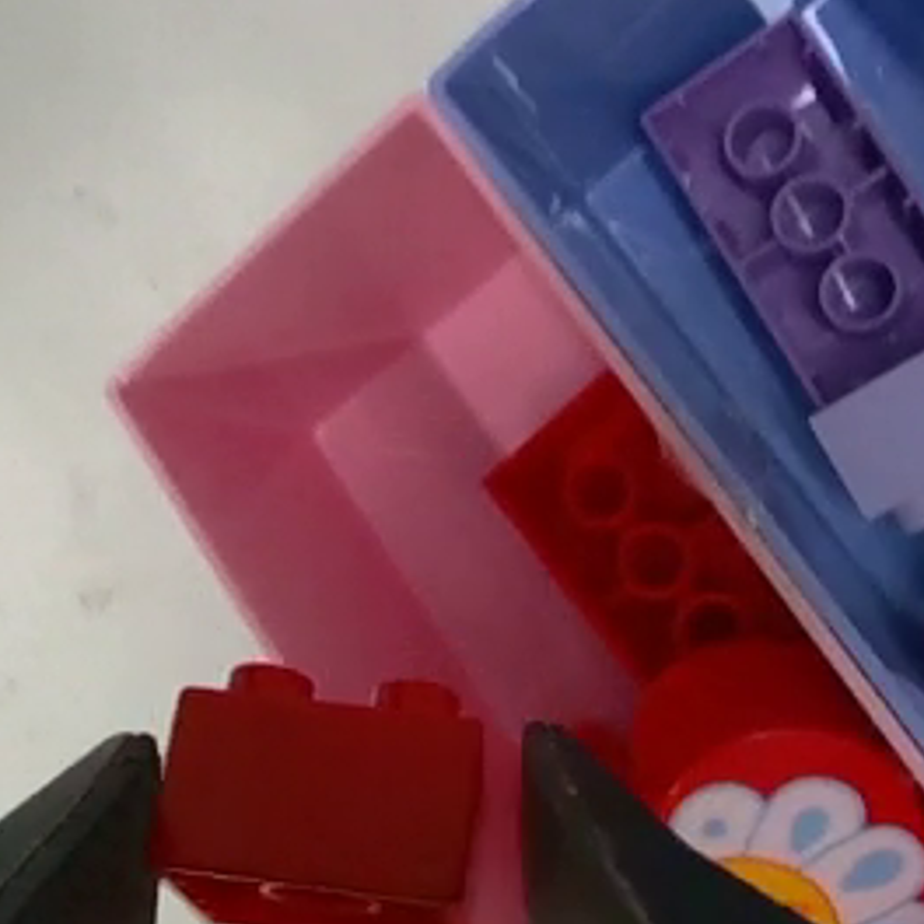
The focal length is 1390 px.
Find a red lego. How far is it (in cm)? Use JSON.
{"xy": [316, 817], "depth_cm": 13.6}
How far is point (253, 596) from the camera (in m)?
0.23
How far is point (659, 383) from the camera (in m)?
0.20
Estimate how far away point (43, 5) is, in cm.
33.6
